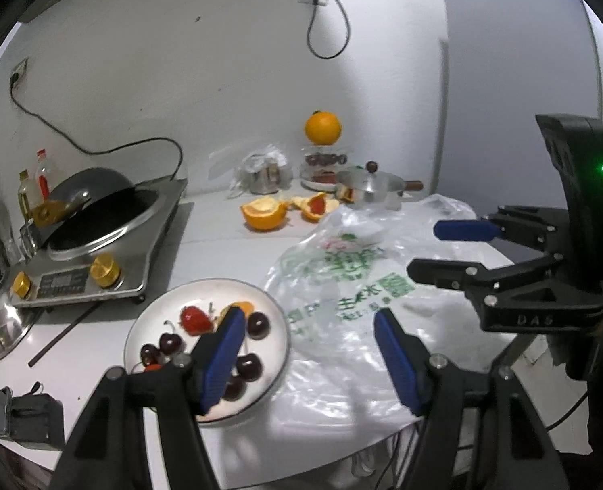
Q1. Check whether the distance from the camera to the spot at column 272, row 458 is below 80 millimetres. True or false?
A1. false

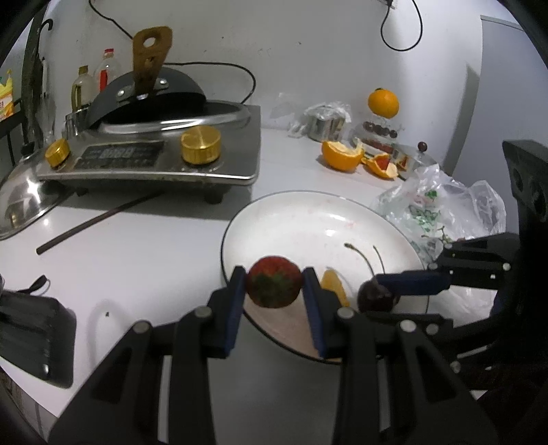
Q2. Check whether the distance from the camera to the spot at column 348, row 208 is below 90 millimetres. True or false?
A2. false

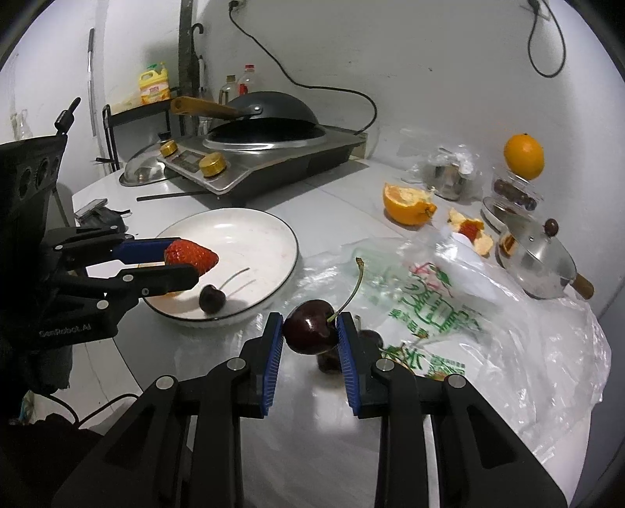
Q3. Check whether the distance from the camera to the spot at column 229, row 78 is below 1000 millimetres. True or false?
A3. true

